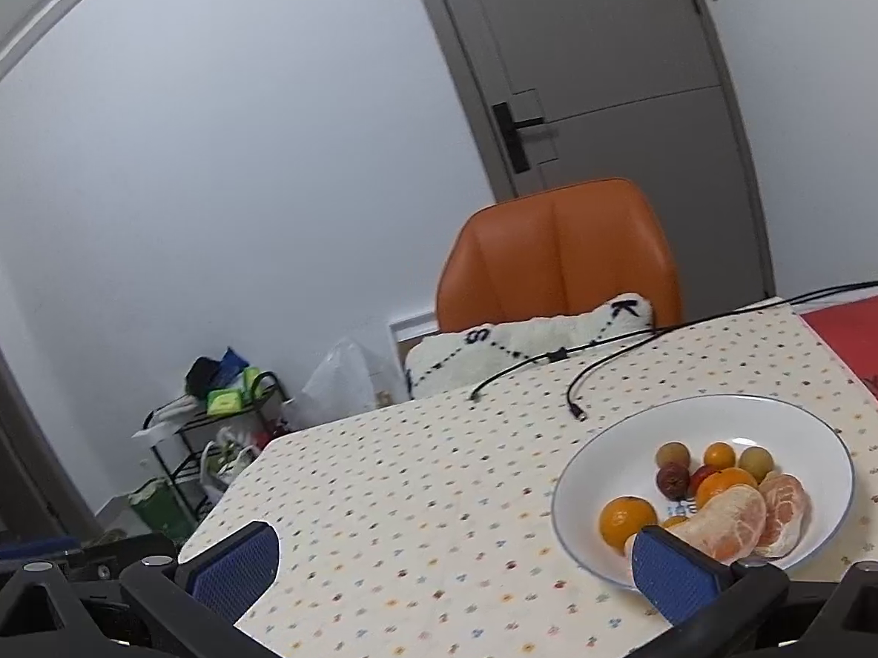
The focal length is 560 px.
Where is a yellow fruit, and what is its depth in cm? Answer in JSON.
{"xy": [624, 516], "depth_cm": 33.1}
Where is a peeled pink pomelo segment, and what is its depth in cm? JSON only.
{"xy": [727, 529], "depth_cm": 28.5}
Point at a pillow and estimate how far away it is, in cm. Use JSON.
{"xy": [446, 362], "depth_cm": 99.6}
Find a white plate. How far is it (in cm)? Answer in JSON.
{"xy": [615, 466], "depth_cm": 40.5}
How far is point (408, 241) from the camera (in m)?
1.817
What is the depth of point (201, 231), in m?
1.872
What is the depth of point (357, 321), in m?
1.966
